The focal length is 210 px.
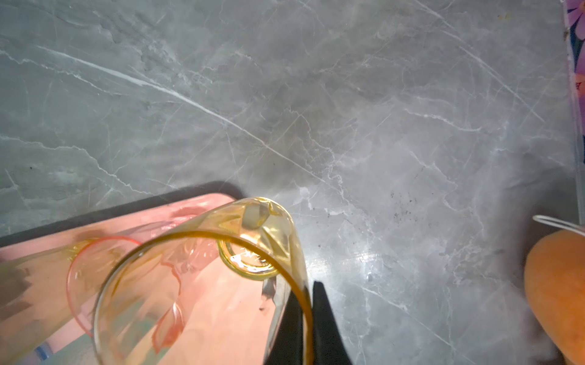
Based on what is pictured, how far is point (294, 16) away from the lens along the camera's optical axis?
21.4cm

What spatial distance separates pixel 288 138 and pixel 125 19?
0.690 ft

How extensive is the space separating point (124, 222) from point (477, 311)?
16.65 inches

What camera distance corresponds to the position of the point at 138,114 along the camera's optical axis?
229 millimetres

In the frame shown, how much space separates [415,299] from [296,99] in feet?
0.84

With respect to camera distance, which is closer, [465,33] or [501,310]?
[465,33]

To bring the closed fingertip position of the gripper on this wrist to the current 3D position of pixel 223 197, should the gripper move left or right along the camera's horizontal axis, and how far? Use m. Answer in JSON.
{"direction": "left", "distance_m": 0.089}

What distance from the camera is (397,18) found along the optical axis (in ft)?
0.69

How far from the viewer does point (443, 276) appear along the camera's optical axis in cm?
23.8

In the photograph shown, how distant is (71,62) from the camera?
225mm

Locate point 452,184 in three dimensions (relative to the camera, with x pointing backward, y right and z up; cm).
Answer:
(-22.8, 16.1, -0.8)

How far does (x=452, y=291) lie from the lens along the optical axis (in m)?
0.24

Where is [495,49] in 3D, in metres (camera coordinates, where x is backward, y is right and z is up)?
(-0.212, 0.196, 0.124)

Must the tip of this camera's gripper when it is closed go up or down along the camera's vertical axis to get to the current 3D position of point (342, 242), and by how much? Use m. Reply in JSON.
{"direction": "down", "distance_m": 0.022}

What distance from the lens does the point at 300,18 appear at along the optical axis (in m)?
0.21

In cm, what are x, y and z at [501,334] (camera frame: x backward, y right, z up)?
(-24.4, 23.2, -17.7)

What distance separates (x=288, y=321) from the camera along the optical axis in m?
0.07

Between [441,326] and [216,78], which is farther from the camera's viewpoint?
[441,326]

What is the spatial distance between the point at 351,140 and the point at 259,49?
0.13 m

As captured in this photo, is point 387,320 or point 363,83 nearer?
point 363,83

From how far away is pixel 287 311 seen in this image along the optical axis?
7.4cm

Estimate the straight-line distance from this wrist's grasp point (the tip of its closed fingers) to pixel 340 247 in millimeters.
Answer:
152

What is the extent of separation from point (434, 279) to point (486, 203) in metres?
0.10

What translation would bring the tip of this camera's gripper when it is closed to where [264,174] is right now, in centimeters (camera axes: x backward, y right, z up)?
(-13.8, -4.5, 5.3)

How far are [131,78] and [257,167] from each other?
0.17 meters
